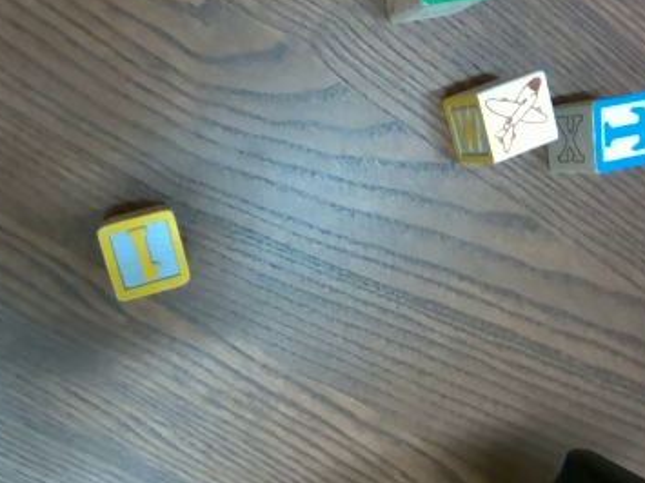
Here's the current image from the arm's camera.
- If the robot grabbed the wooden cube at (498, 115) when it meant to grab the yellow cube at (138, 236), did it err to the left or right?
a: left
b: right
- b
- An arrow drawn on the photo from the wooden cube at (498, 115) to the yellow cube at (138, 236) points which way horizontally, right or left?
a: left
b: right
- a
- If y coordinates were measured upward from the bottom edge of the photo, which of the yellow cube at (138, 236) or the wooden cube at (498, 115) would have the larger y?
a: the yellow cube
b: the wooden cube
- b
